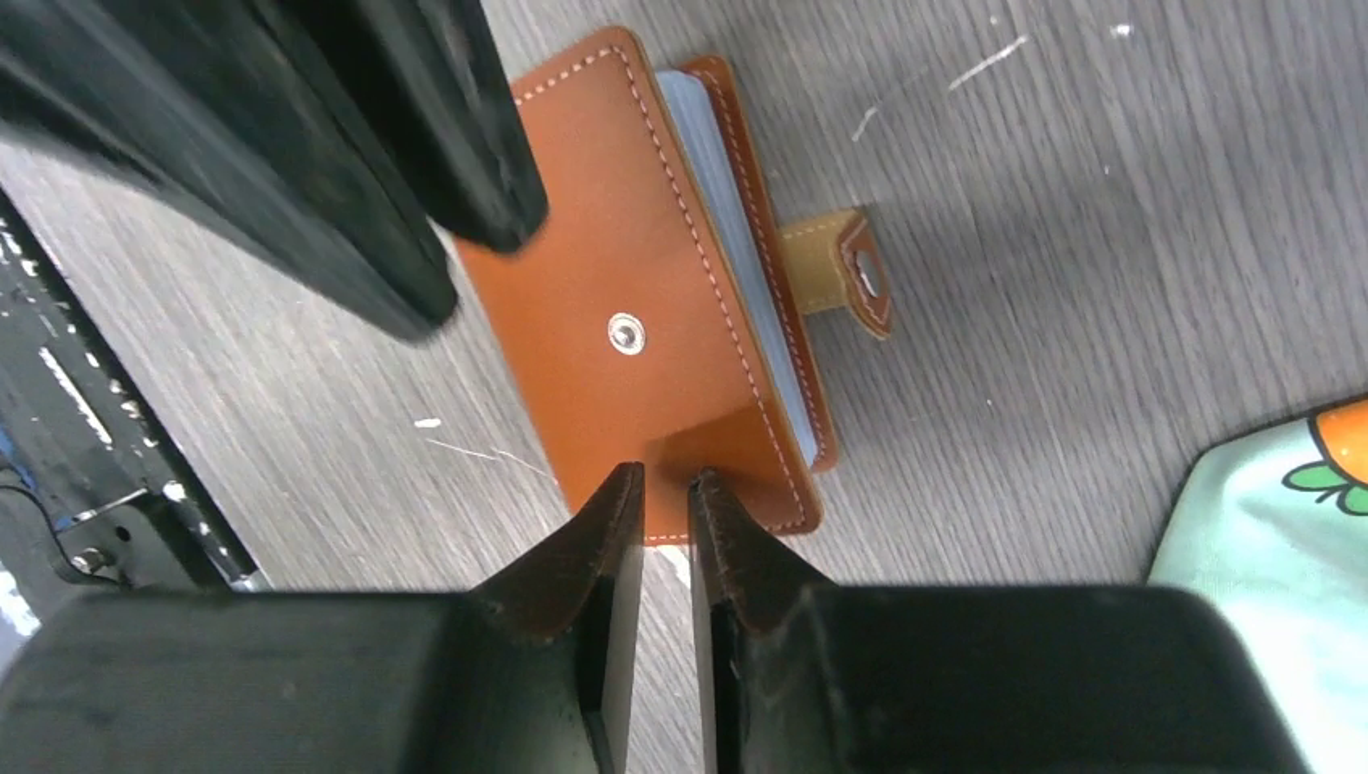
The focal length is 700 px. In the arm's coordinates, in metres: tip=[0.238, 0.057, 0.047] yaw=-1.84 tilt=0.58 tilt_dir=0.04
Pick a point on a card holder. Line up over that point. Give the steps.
Card holder: at (647, 342)
Where the gripper would land: (663, 476)
Error right in the image ≈ -0.003 m
Error up in the image ≈ 0.029 m
Image right, in the arm's axes = (cos(yaw), sin(yaw)) = (cos(-1.84), sin(-1.84)) = (-0.266, -0.964)
Image up, in the arm's axes = (-sin(yaw), cos(yaw)) = (0.964, -0.266)
Move = error right * image right + error up * image up = -0.003 * (-0.266, -0.964) + 0.029 * (0.964, -0.266) = (0.029, -0.005) m
Target = tip + move = (0.238, 0.057) + (0.029, -0.005) = (0.267, 0.052) m
Length of the move = sqrt(0.029^2 + (-0.005)^2) = 0.029 m
Lined up before moving (within 0.02 m)? 0.029 >= 0.02, so no
